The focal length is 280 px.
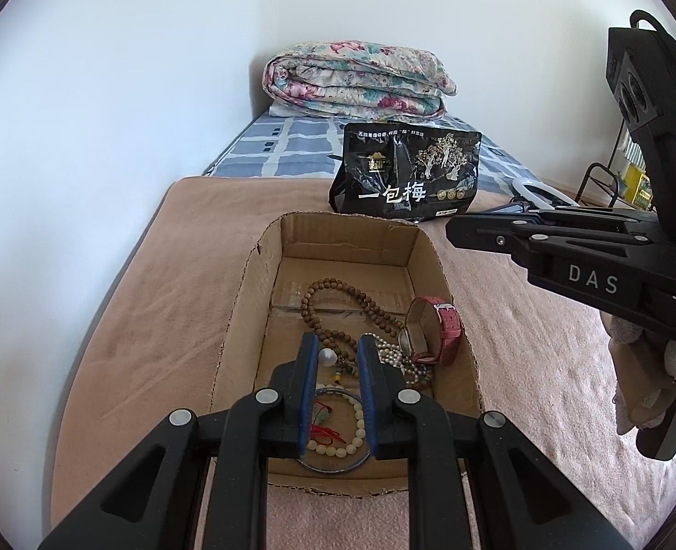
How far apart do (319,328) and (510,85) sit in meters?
1.86

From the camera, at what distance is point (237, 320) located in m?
0.20

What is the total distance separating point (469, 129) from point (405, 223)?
3.867 ft

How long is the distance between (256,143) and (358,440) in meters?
0.76

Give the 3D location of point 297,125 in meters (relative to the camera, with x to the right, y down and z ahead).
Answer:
(-0.132, -0.493, 0.838)

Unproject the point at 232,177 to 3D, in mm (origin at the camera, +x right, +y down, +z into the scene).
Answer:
(-196, -181, 479)

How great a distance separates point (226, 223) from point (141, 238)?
145 mm

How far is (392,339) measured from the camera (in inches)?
10.34

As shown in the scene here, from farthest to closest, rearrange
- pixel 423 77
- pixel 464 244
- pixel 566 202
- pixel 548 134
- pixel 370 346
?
1. pixel 548 134
2. pixel 423 77
3. pixel 566 202
4. pixel 464 244
5. pixel 370 346

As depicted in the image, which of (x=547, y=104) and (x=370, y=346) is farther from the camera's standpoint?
(x=547, y=104)

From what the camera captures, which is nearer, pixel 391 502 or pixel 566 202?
pixel 391 502

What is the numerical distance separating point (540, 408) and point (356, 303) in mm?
230

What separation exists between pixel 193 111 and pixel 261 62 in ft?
2.18

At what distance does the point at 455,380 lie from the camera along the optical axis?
19.7 centimetres

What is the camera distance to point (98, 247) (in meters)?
0.26

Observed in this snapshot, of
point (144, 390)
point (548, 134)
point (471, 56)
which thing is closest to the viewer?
point (144, 390)

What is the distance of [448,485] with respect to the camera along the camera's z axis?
0.04 m

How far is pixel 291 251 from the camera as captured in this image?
1.089 ft

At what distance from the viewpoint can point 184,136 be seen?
457 mm

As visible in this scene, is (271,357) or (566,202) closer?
(271,357)

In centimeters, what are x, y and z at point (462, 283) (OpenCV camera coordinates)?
(15.8, 1.1, 33.5)

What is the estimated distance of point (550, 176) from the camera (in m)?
1.59

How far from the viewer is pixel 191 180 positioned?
443 mm
